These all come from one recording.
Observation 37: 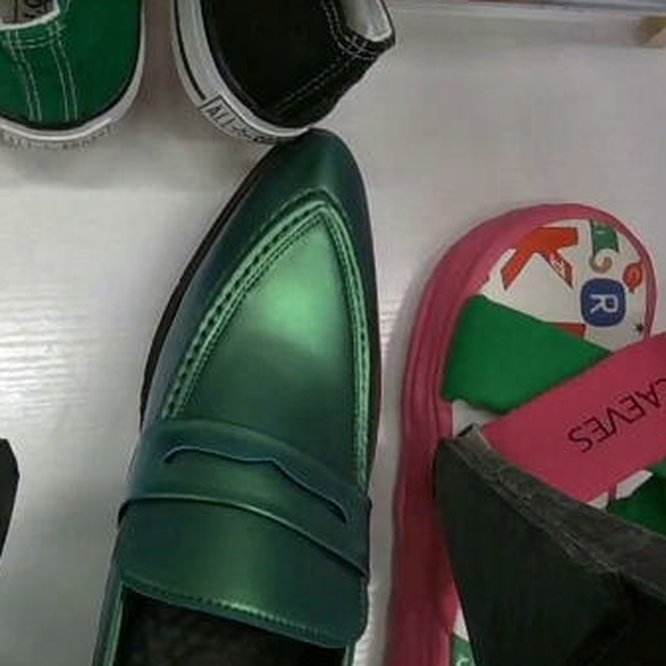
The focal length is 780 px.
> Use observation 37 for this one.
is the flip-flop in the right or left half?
Right.
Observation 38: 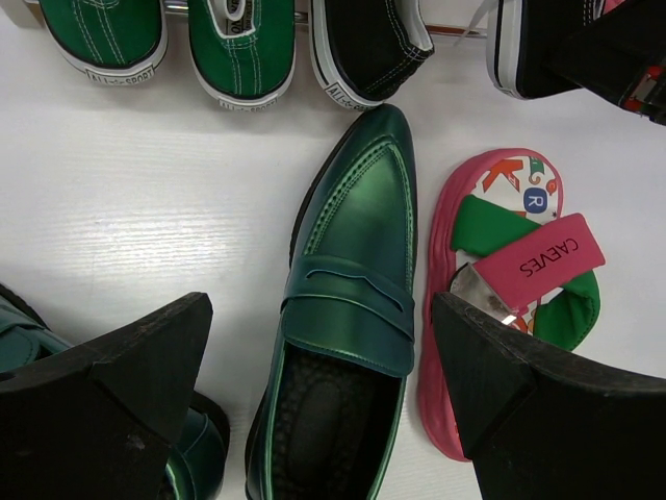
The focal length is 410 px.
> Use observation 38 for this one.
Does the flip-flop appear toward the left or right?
Right.
